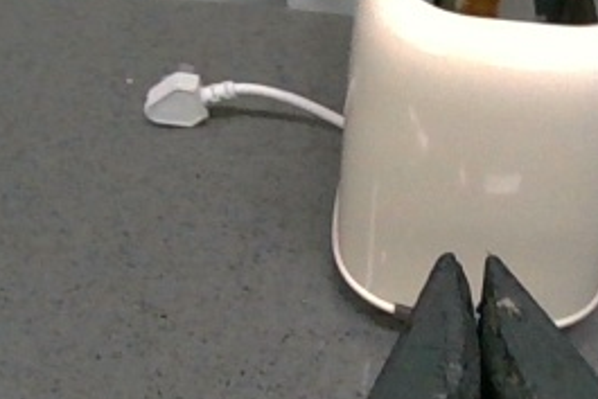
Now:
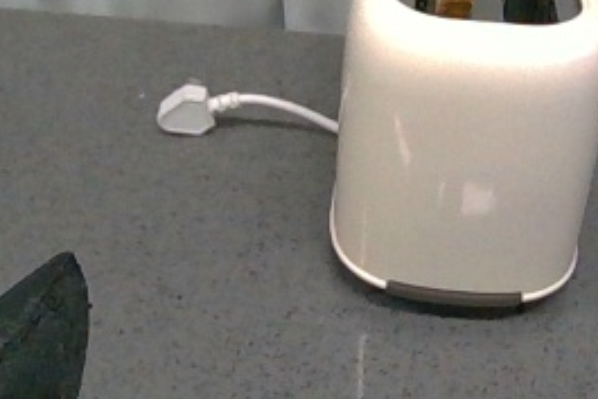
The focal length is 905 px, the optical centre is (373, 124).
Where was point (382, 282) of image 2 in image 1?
[389, 306]
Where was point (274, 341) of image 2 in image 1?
[268, 370]
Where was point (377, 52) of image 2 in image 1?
[390, 52]
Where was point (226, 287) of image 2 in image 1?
[216, 305]
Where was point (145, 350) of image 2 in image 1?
[123, 379]
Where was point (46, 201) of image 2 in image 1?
[20, 201]
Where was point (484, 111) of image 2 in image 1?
[511, 123]
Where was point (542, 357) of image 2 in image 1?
hidden
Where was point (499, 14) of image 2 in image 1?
[530, 10]
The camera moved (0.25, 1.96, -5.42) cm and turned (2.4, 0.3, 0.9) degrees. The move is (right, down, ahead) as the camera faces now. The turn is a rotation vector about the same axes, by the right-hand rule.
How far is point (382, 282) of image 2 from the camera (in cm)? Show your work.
Same point in image 1: (389, 306)
Lens distortion: small
With the camera's turn undone = (389, 306) rotated by (-2.4, -0.3, -0.9) degrees = (388, 346)
Disparity in y = 346 - 282 = 64 px
Pixels from centre = 346 - 124 = 222 px
Depth = (focal length · move down - pixels from centre · move ahead) / disparity = (905 · 1.96 - 222 · (-5.42)) / 64 = (1773.8 - (-1203.24)) / 64 = 2977.04 / 64 = 46.5 cm
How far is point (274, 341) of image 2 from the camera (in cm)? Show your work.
Same point in image 1: (268, 370)
Lens distortion: small
With the camera's turn undone = (268, 370) rotated by (-2.4, -0.3, -0.9) degrees = (266, 413)
Disparity in y = 413 - 341 = 72 px
Pixels from centre = 413 - 124 = 289 px
Depth = (focal length · move down - pixels from centre · move ahead) / disparity = (905 · 1.96 - 289 · (-5.42)) / 72 = (1773.8 - (-1566.38)) / 72 = 3340.18 / 72 = 46.4 cm
